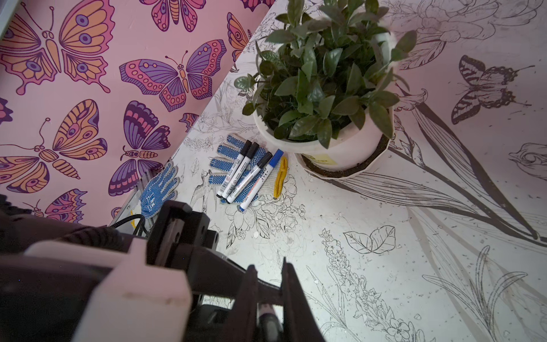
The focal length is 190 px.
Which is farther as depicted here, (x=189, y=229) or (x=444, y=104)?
(x=444, y=104)

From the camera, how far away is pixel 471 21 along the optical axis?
275mm

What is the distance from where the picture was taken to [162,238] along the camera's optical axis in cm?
11.7

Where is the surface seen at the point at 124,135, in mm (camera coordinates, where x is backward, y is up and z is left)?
(-578, 87, 430)

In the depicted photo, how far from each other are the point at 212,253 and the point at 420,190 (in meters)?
0.271

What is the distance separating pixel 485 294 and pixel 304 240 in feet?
0.666

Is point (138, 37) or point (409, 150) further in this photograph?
point (138, 37)

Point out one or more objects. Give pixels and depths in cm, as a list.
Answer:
- glove (223, 151): 48.2 cm
- bench (385, 207): 26.9 cm

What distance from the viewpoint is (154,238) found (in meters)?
0.114

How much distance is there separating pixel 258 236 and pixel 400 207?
0.769ft

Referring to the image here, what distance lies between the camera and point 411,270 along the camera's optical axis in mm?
236

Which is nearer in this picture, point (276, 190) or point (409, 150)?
point (409, 150)

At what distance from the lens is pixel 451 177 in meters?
0.240

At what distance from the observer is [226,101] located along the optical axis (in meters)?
0.542

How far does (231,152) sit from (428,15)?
0.429 metres

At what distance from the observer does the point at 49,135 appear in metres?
0.481

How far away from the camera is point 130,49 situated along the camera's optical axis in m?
0.481

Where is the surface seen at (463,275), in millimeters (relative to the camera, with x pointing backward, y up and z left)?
(-212, -112, -215)
